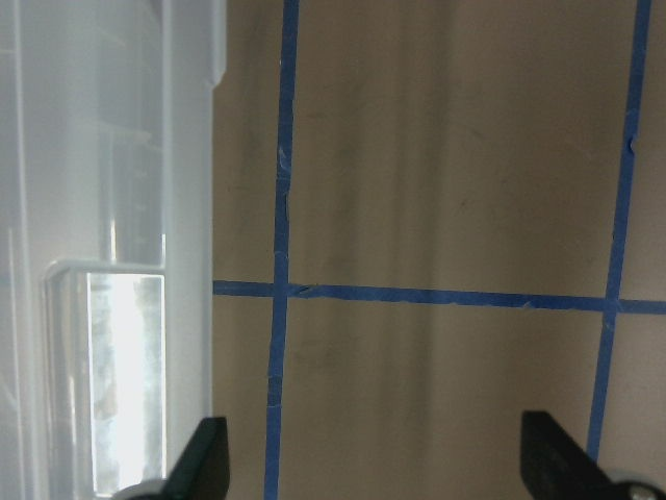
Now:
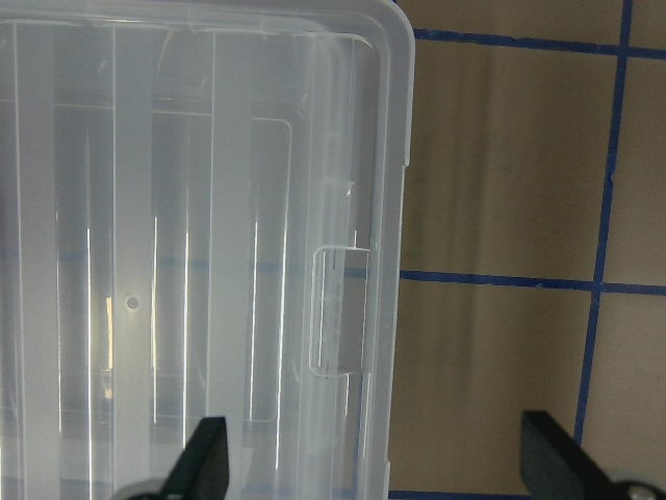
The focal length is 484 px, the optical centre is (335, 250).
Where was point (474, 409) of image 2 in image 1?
[434, 484]
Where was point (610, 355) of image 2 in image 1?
[629, 403]
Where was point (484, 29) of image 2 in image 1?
out of view
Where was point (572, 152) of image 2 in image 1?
[575, 108]
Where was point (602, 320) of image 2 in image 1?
[618, 353]
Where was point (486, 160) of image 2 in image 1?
[447, 121]
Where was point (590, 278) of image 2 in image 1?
[601, 294]
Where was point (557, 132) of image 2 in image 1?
[551, 78]
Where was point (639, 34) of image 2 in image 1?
out of view
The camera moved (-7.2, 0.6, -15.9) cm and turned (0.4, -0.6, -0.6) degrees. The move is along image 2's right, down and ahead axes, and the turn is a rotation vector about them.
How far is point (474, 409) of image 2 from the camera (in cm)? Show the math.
Same point in image 1: (434, 484)
Lens distortion: small
Without the rotation = (434, 484) rotated by (-0.4, 0.6, 0.6) degrees = (437, 490)
Disparity in y = 490 - 409 = 81 px
Pixels from centre = 490 - 250 = 240 px
Depth = (focal length * move down - pixels from centre * move ahead) / disparity = (484 * 0.6 - 240 * (-15.9)) / 81 = (290.4 - (-3816)) / 81 = 4106.4 / 81 = 50.7 cm
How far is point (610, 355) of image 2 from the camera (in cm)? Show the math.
Same point in image 1: (629, 403)
Lens distortion: small
Without the rotation = (629, 403) rotated by (-0.4, 0.6, 0.6) degrees = (635, 411)
Disparity in y = 411 - 355 = 56 px
Pixels from centre = 411 - 250 = 161 px
Depth = (focal length * move down - pixels from centre * move ahead) / disparity = (484 * 0.6 - 161 * (-15.9)) / 56 = (290.4 - (-2559.9)) / 56 = 2850.3 / 56 = 50.9 cm
